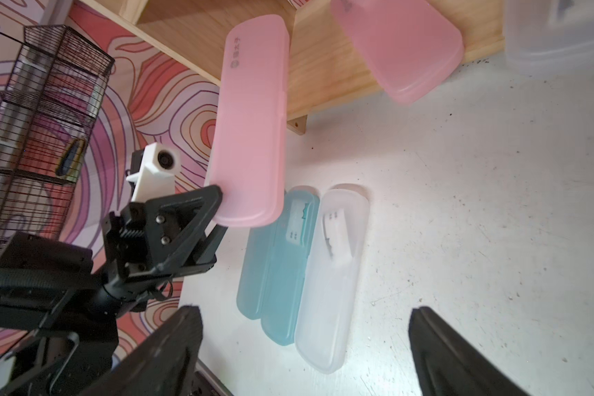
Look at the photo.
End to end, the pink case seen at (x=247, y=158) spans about 8.8in.
